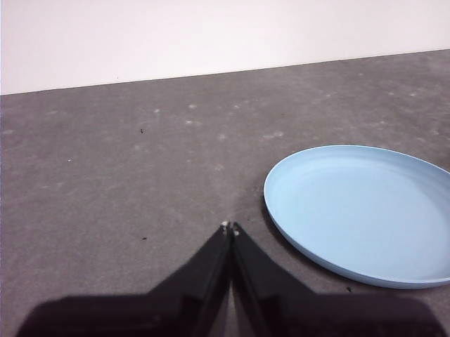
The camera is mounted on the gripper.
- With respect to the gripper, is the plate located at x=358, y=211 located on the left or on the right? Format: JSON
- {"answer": "right"}
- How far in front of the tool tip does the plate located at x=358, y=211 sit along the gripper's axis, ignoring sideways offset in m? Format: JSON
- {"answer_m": 0.169}
